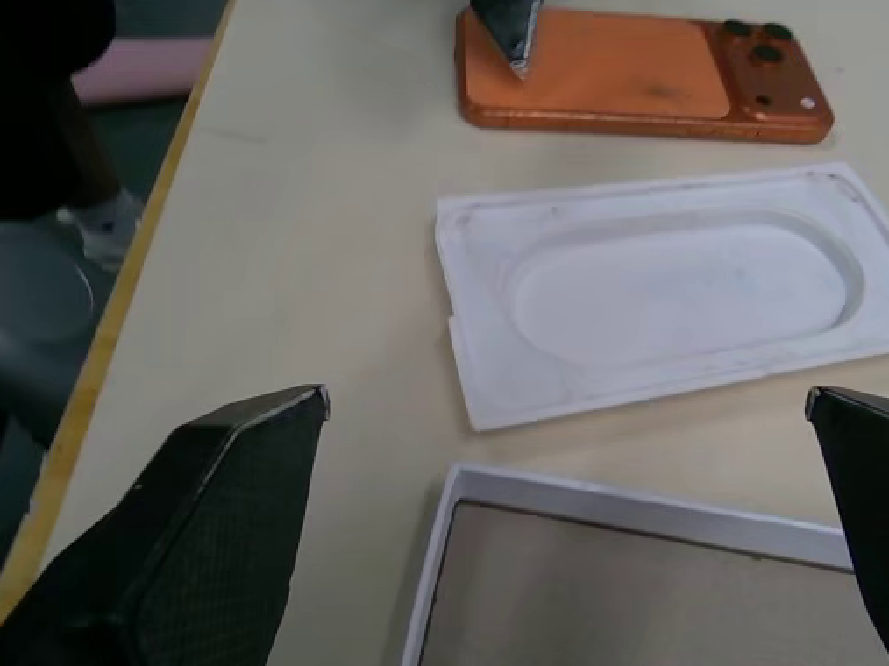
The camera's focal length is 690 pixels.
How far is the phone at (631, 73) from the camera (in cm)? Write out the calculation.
Actual span ≈ 15.3 cm
Edges: (456, 64), (817, 83)
Span in the image = √((817 − 456)² + (83 − 64)²) = 361 px
Depth = focal length × actual span ÷ span in the image = 690 × 15.3 ÷ 361 = 29.2 cm
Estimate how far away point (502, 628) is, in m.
0.17
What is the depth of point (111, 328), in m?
0.20
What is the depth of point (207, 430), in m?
0.07
